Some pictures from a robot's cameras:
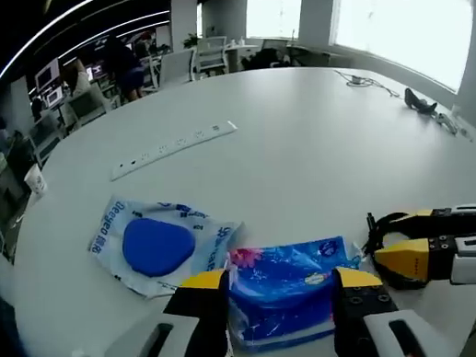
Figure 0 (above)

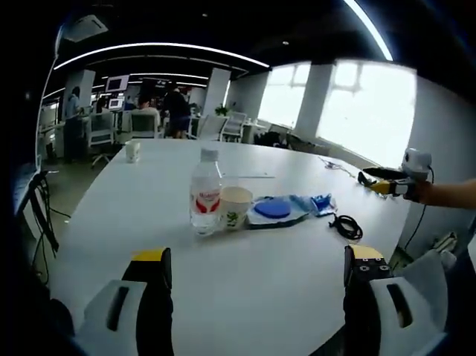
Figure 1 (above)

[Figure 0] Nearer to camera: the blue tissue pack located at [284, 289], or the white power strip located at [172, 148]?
the blue tissue pack
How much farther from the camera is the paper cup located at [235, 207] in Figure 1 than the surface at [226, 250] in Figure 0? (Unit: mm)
117 mm
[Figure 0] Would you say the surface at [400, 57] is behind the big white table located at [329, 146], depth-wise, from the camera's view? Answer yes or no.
yes
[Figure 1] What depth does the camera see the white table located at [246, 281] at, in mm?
227 mm
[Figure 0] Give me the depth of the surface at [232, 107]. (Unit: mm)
525 mm
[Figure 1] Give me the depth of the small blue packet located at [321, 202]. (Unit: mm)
509 mm
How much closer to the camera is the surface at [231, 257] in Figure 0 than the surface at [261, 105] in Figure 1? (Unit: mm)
4148 mm
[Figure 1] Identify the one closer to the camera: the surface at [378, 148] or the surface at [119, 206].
the surface at [119, 206]
